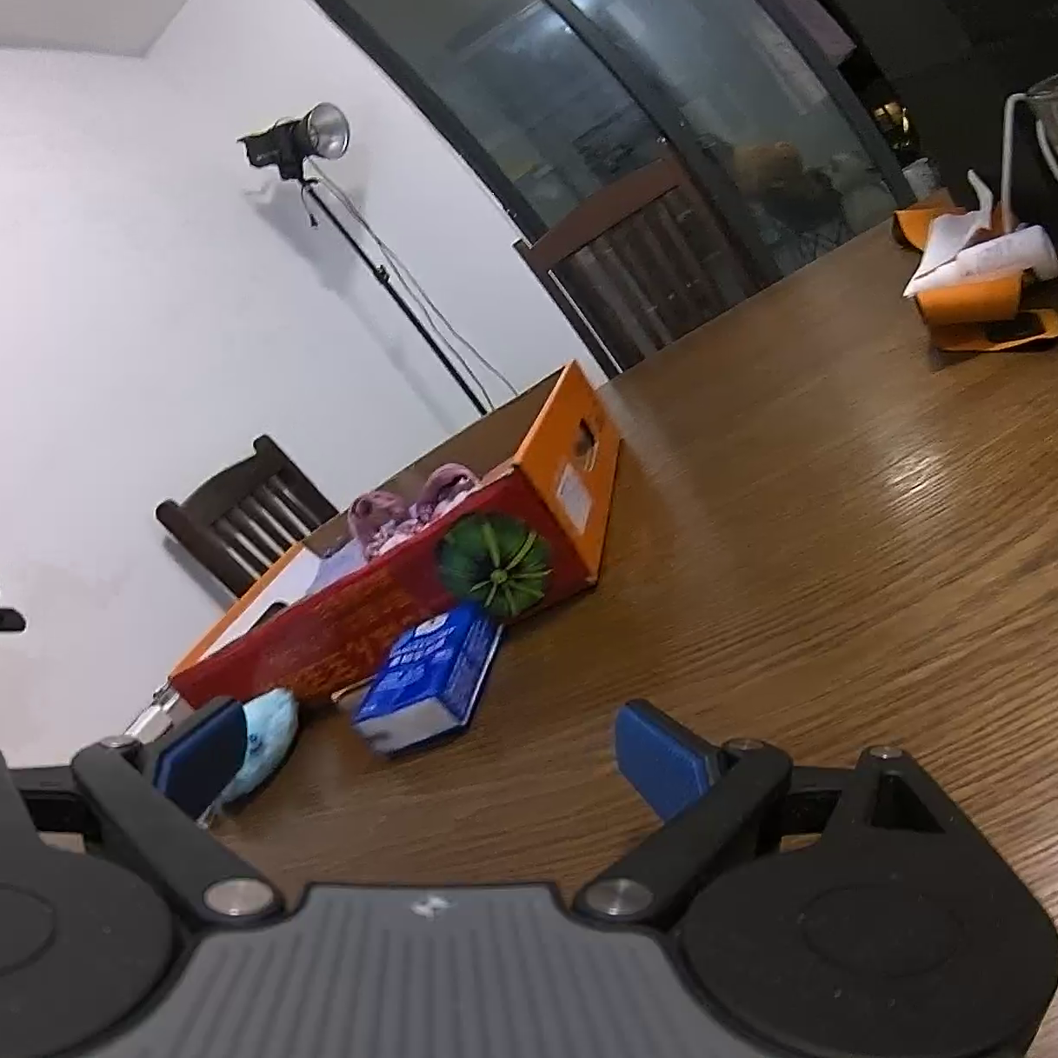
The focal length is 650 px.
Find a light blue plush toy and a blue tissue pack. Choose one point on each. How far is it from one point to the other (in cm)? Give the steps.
Light blue plush toy: at (268, 737), depth ≈ 36.0 cm
Blue tissue pack: at (431, 681), depth ≈ 27.6 cm
Gap in the image plane ≈ 10.9 cm
Depth gap = 36.0 - 27.6 = 8.4 cm
Straight-line distance = √(gap in the image plane² + depth gap²) = √(10.9² + 8.4²) = 13.8 cm
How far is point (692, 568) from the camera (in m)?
0.258
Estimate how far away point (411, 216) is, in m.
1.837
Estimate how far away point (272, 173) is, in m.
1.846
